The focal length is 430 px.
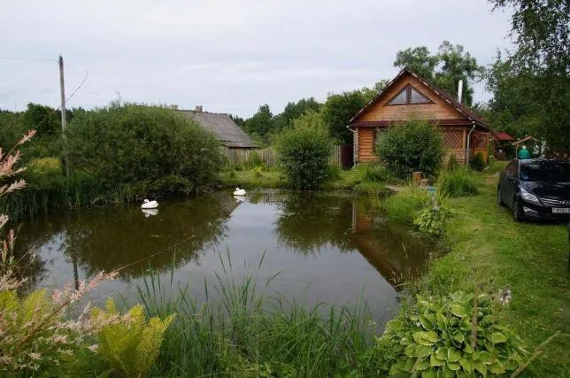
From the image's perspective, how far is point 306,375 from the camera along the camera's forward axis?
3.79m

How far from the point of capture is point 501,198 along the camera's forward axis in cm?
1297

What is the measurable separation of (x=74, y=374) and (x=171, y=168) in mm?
17325

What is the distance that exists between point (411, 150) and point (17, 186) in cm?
1826

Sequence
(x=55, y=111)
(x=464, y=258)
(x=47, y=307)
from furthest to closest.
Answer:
(x=464, y=258)
(x=47, y=307)
(x=55, y=111)

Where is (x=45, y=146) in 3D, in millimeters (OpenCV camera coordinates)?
(-10212, -1812, 18188)

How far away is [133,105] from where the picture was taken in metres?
19.7

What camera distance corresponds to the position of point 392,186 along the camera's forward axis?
1900 cm

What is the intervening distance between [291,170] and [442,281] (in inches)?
563

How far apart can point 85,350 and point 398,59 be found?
56.0 m

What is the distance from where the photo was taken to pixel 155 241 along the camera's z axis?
1130 cm

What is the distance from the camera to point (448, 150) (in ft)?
70.1

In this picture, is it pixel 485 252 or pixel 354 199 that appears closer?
pixel 485 252

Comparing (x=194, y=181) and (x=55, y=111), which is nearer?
(x=55, y=111)

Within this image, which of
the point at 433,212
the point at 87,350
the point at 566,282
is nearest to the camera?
the point at 87,350

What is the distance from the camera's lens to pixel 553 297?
5.82 meters

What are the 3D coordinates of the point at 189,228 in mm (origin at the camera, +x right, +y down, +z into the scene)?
(-2888, 1209, 12945)

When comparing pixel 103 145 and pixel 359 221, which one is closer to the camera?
pixel 359 221

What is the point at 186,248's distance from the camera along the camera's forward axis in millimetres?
10477

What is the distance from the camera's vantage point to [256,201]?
61.0 ft

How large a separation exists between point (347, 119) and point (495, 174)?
956 centimetres

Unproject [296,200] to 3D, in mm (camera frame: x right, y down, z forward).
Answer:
(509, 490, 18172)

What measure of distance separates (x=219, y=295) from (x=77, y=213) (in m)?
10.9
